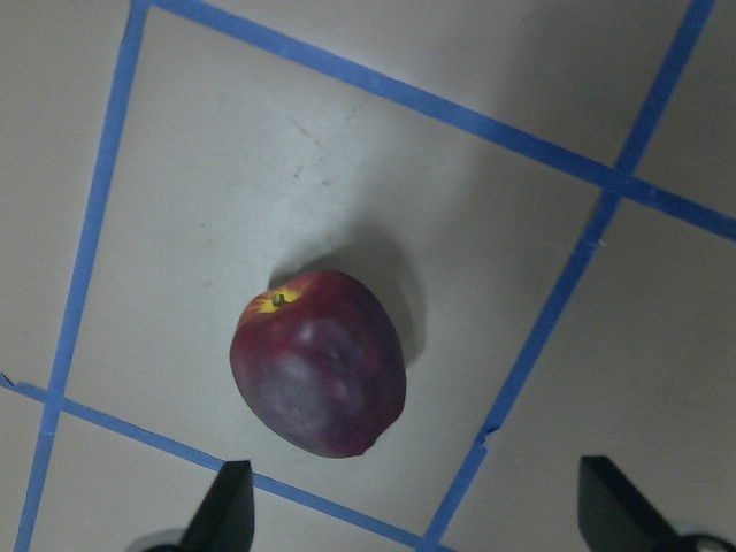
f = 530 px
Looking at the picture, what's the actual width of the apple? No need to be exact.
around 7 cm
